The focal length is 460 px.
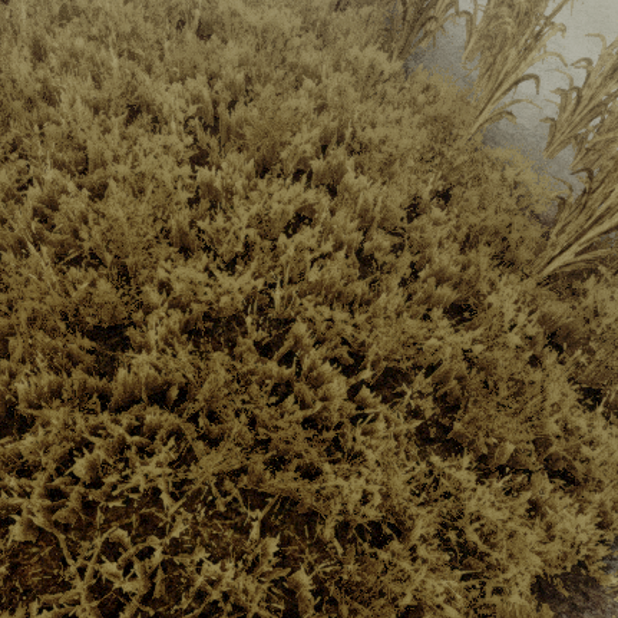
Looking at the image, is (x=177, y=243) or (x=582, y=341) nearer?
(x=177, y=243)

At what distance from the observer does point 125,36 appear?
5.28 meters

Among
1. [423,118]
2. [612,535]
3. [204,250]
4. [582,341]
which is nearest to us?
[612,535]

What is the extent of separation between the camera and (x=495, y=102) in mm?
5890

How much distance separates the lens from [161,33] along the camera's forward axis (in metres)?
5.20

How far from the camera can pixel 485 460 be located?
3.77 metres

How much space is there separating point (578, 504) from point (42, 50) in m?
6.35

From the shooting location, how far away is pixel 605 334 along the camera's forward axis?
14.1 feet

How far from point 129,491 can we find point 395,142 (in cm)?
402

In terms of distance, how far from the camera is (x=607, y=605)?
2999 millimetres

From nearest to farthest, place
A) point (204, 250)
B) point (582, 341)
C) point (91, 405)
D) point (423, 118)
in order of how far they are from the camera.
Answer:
point (91, 405) → point (204, 250) → point (582, 341) → point (423, 118)

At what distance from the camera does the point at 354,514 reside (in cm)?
325

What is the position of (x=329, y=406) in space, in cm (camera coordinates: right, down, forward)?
(15, 76, 347)

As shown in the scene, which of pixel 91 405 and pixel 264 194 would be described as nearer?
pixel 91 405

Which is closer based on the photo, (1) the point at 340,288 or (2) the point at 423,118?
(1) the point at 340,288

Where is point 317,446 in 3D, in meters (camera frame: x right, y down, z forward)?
(0.06, 0.99, 3.22)

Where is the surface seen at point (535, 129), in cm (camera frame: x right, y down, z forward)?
(328, -257, 704)

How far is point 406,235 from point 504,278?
3.73ft

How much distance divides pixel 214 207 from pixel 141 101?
57.4 inches

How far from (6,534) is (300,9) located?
6.96 meters

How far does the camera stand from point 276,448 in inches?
128

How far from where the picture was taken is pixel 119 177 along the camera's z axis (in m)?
3.84

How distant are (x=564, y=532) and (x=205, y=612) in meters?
2.60
